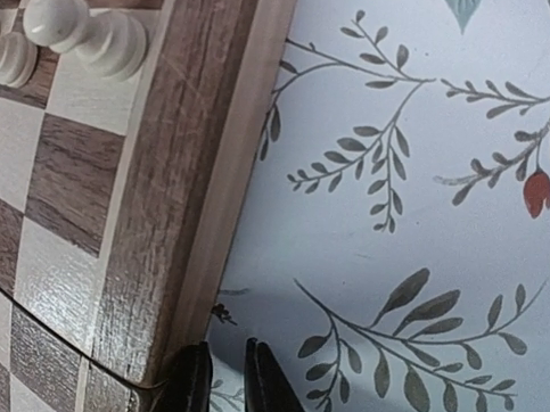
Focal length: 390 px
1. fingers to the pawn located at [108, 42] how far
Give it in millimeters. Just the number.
82
